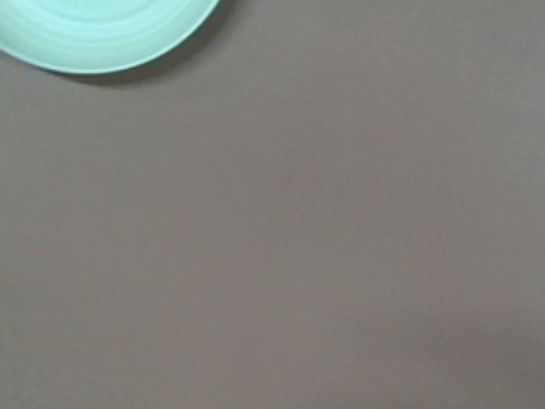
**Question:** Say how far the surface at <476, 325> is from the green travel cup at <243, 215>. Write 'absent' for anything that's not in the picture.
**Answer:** absent

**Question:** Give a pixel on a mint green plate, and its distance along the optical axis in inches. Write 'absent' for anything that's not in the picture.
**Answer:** <91, 10>, 21.5 inches

